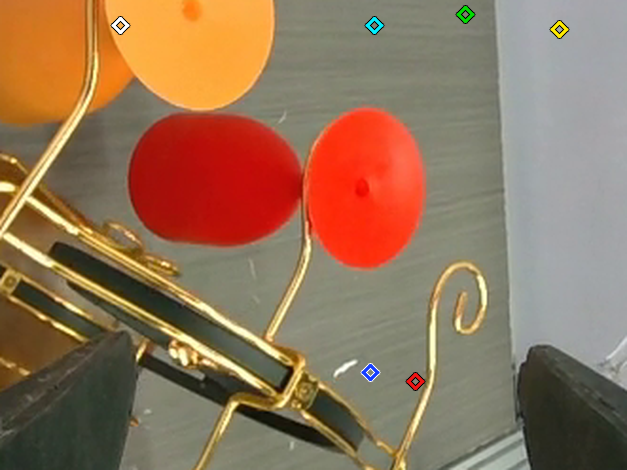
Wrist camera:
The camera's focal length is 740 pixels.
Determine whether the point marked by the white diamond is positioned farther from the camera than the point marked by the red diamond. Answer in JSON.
{"answer": false}
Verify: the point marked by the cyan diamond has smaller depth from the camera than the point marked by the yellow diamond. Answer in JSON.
{"answer": true}
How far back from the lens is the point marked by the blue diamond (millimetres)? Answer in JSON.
{"answer_mm": 748}
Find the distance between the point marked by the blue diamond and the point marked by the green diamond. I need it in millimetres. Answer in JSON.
{"answer_mm": 408}
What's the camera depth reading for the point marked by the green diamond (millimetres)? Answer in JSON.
{"answer_mm": 829}
